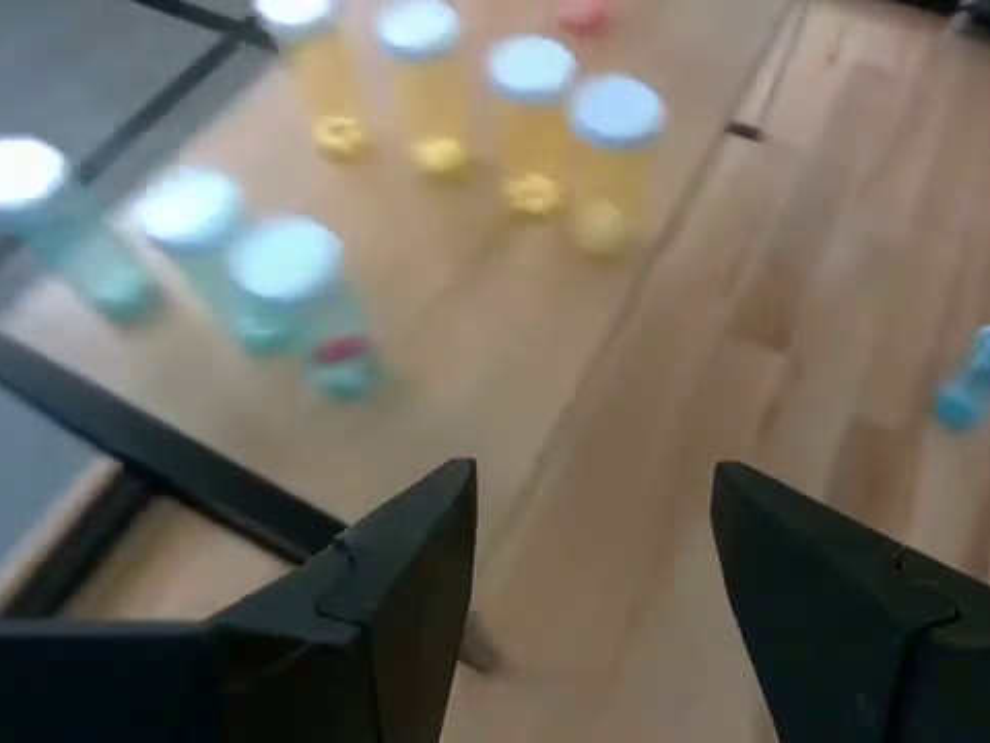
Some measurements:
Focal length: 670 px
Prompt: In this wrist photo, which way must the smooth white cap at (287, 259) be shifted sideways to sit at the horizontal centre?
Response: right

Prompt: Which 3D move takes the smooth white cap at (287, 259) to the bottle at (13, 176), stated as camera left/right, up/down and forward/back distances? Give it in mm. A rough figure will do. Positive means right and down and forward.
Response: (-83, -26, +14)

